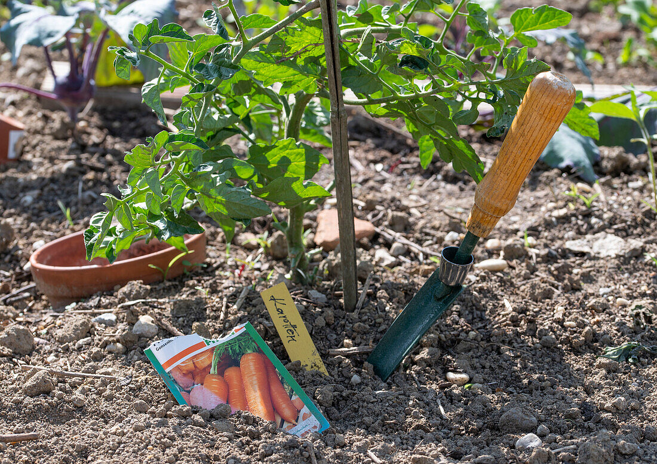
Question: Guess how far the garden trowel is from the lens.
[A] 24.4 inches
[B] 5.5 inches
[C] 11.6 inches
[D] 2.6 inches
Answer: [A]

Question: Which is farther out, the small stone in soil at 332,232 or the plant stem at 301,208?
[A] the small stone in soil
[B] the plant stem
Answer: [A]

Question: Estimate the physical length of the small stone in soil at 332,232 from the picture.
[A] 1.0 inches
[B] 9.9 inches
[C] 4.7 inches
[D] 2.2 inches
Answer: [D]

Question: the plant stem at 301,208, width
I need it in inches.
Answer: 0.5 inches

Question: Can you estimate how wide the yellow plastic tag actually is?
[A] 0.2 inches
[B] 0.1 inches
[C] 0.8 inches
[D] 0.4 inches
Answer: [C]

